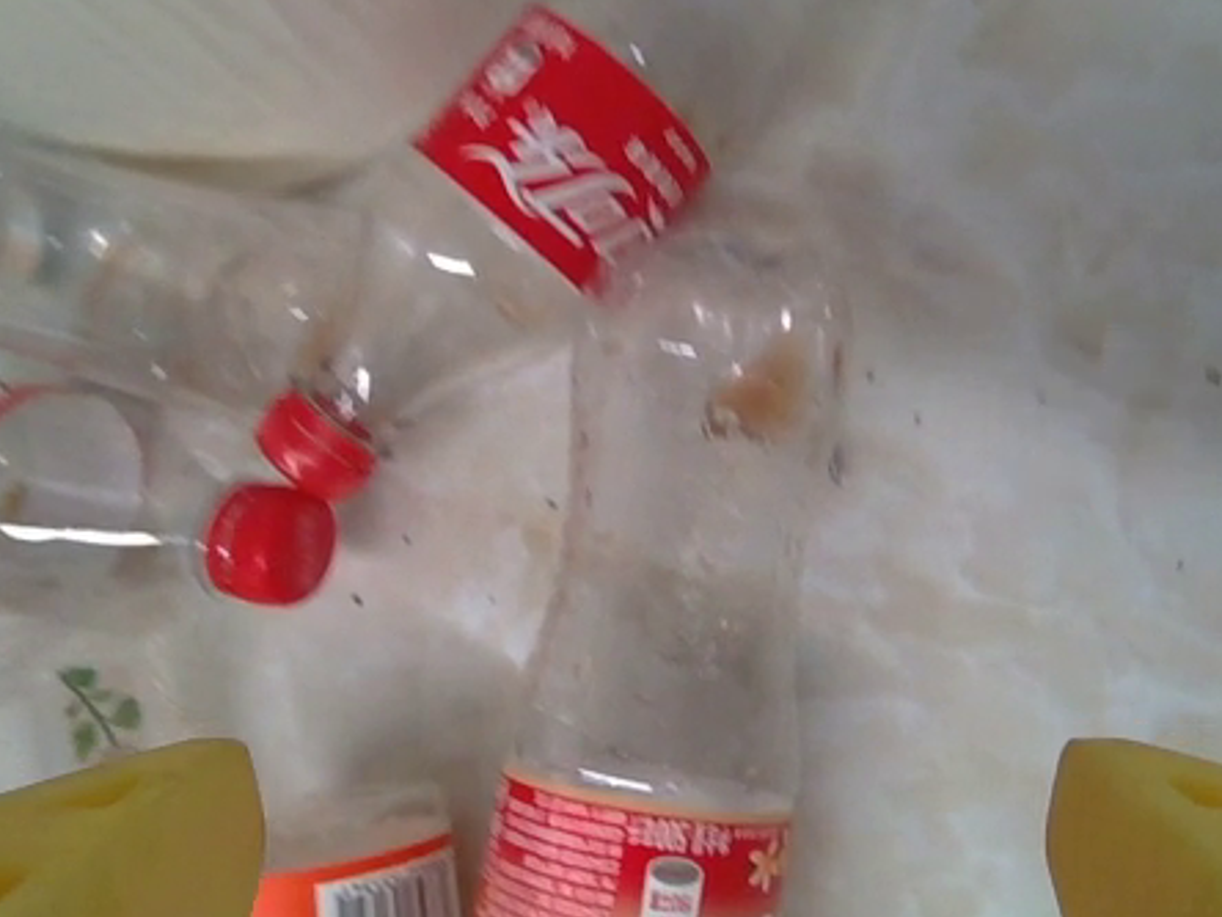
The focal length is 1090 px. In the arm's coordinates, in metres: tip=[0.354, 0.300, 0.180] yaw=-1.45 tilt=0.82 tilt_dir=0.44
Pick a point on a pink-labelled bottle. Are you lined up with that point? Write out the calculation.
Pink-labelled bottle: at (678, 623)
Spot straight below the gripper: (889, 756)
Offset right in the picture: about -0.049 m
Offset up in the picture: about 0.031 m
Picture right, in the arm's axes = (cos(yaw), sin(yaw)) = (cos(-1.45), sin(-1.45)) = (0.121, -0.993)
Picture up, in the arm's axes = (-sin(yaw), cos(yaw)) = (0.993, 0.121)
Move = offset right * picture right + offset up * picture up = -0.049 * (0.121, -0.993) + 0.031 * (0.993, 0.121) = (0.025, 0.052) m
Goal = tip + move = (0.354, 0.300) + (0.025, 0.052) = (0.379, 0.352) m
Distance to move = sqrt(0.025^2 + 0.052^2) = 0.058 m
Lined up (within 0.02 m)? 0.058 >= 0.02, so no
